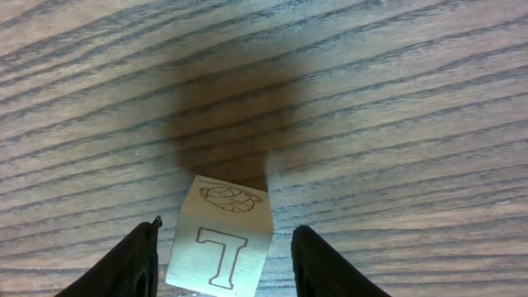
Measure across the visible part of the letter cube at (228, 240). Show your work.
Actual size ≈ 2.9 cm
Opposite edges: (177, 228), (268, 250)
Size in the image = sqrt((268 - 177)^2 + (250 - 228)^2) = 94 px
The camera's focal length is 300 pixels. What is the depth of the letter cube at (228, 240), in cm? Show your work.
Distance from the camera = focal length * actual size / size in the image = 300 * 2.9 / 94 = 9.3 cm
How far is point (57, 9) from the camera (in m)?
0.110
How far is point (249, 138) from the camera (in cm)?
11.6
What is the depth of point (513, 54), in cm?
10.3
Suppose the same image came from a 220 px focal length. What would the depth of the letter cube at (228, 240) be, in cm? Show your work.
Distance from the camera = focal length * actual size / size in the image = 220 * 2.9 / 94 = 6.8 cm
